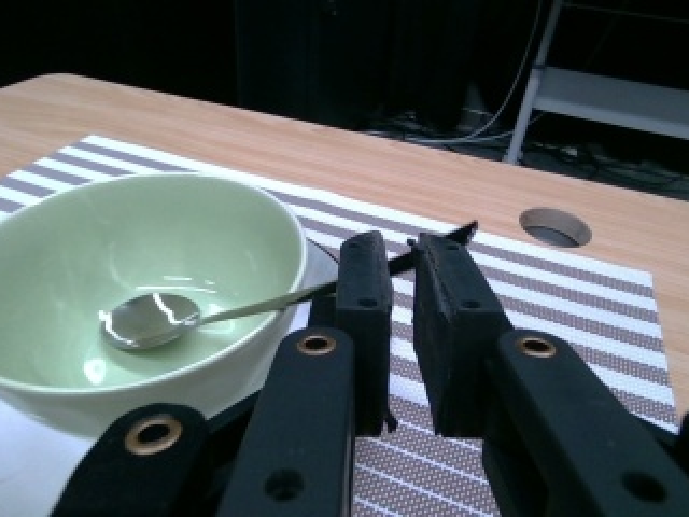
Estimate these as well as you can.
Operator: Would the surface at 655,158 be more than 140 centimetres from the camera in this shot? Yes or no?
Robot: yes
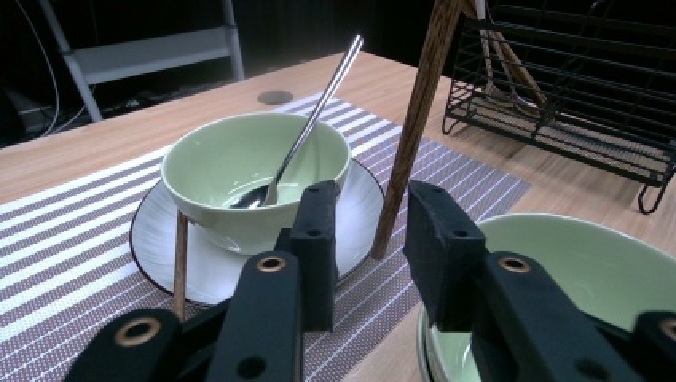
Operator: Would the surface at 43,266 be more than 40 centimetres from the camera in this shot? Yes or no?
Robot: no
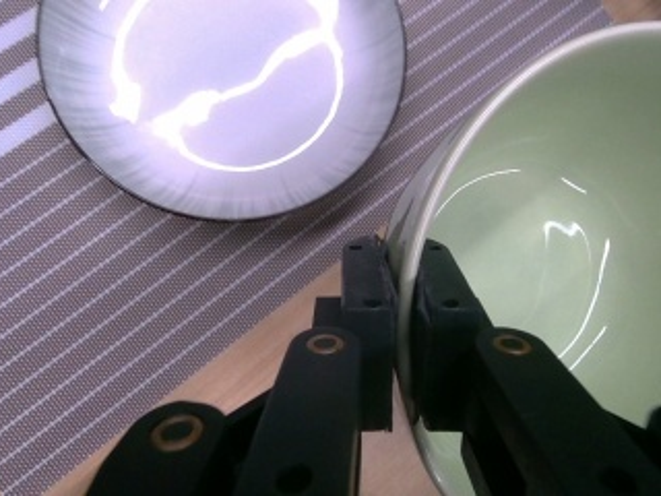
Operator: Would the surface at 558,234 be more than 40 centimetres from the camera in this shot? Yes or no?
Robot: no
